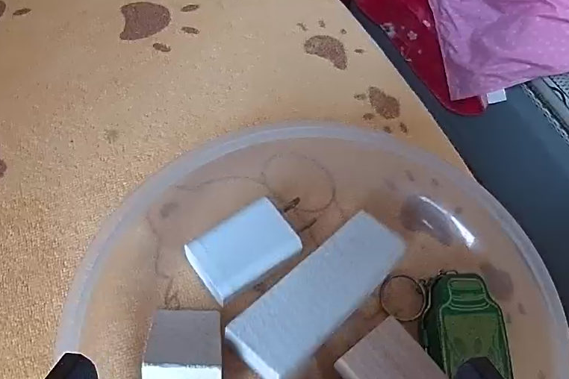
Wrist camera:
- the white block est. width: 3.2cm.
